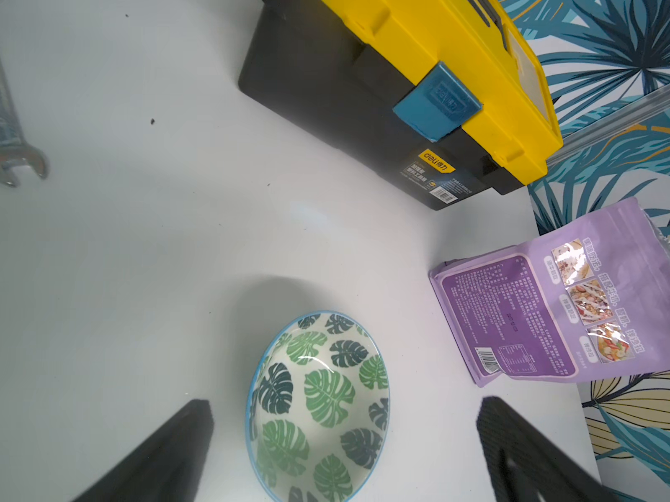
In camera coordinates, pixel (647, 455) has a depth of 0.527 m.
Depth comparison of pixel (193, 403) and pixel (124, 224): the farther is pixel (124, 224).
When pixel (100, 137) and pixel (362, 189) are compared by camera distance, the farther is pixel (362, 189).
